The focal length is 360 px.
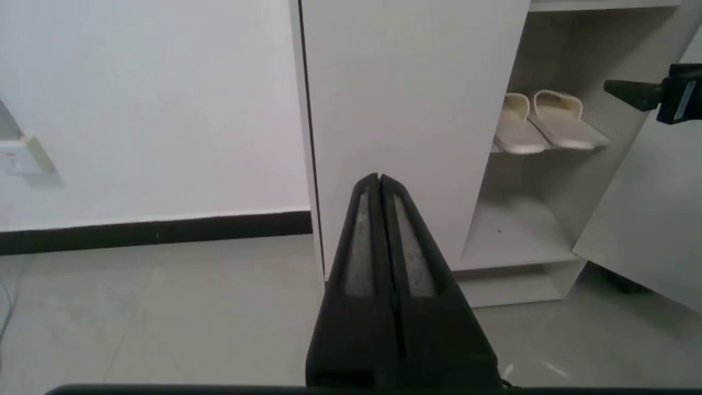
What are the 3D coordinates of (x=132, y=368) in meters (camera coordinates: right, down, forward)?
(-0.306, 0.237, 0.496)

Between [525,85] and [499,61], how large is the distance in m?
0.276

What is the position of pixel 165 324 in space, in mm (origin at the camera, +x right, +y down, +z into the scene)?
(-282, 191, 541)

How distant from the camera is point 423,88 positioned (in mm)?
316

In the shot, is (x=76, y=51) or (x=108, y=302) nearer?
(x=76, y=51)

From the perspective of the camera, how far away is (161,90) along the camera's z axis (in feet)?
1.625

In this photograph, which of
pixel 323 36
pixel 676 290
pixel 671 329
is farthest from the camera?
pixel 671 329

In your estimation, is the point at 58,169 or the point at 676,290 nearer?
the point at 676,290

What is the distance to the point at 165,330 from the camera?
534 mm

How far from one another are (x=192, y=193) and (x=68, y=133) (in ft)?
0.622

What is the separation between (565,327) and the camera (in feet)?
1.774

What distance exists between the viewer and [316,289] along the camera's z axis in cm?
58.5

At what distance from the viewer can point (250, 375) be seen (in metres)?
0.486

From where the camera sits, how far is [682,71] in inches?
9.27

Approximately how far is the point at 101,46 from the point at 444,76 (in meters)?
0.440

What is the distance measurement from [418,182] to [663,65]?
0.270m

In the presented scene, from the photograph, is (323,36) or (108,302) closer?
(323,36)

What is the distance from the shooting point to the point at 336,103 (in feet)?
1.034

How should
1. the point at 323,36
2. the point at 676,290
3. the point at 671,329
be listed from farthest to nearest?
the point at 671,329 → the point at 676,290 → the point at 323,36

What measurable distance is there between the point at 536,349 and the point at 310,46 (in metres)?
0.513

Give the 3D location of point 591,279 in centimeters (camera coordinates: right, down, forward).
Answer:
(41.4, 13.5, 59.9)

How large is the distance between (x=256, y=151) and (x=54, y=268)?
419mm

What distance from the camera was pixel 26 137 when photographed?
511 mm
